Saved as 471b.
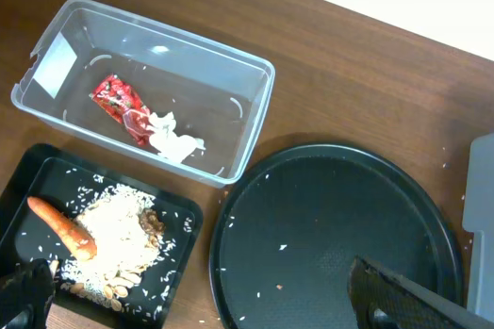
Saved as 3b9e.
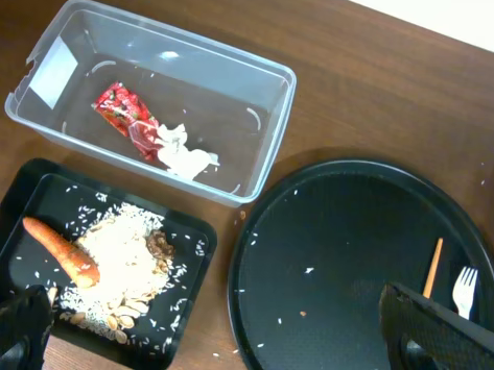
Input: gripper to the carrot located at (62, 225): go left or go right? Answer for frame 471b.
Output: left
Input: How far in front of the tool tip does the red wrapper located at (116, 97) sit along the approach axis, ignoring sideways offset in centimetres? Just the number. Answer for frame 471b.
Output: 41.8
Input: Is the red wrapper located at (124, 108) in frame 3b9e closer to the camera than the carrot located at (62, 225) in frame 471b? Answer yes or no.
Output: No
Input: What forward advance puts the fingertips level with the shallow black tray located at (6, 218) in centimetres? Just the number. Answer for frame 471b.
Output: 28.4
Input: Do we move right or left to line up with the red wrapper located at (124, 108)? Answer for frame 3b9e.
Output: left
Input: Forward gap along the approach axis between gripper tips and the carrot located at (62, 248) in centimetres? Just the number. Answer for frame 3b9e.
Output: 27.3
